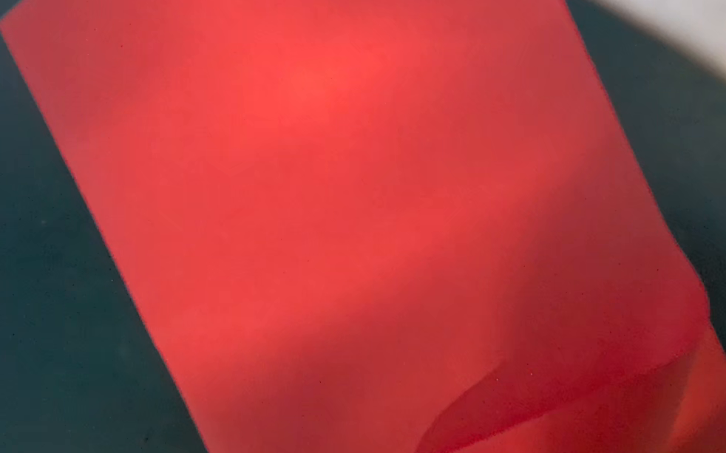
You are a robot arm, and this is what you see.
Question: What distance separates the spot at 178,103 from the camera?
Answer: Estimated at 9.5 cm.

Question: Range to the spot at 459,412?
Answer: 9.7 cm from the camera.

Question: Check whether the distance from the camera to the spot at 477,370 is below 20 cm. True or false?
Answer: True

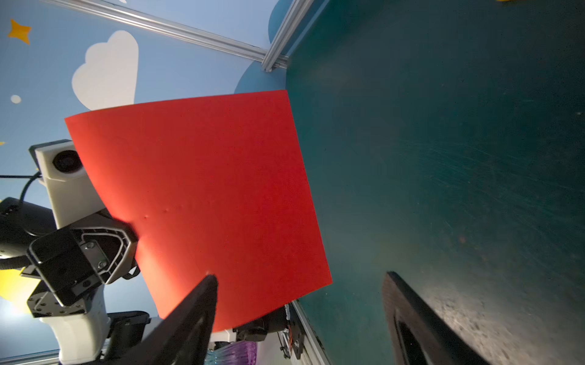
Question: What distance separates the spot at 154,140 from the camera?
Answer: Estimated at 15.7 cm.

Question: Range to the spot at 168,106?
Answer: 15.8 cm from the camera.

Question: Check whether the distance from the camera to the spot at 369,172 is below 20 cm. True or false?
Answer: False

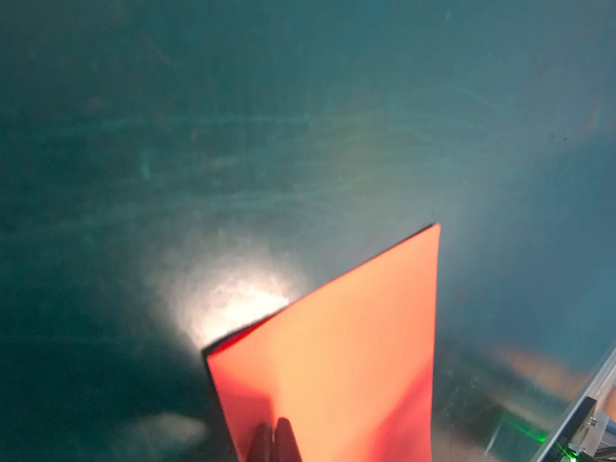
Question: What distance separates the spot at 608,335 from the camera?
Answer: Estimated at 41.2 cm.

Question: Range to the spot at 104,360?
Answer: 6.0 cm from the camera.

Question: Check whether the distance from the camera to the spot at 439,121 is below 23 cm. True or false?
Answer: True

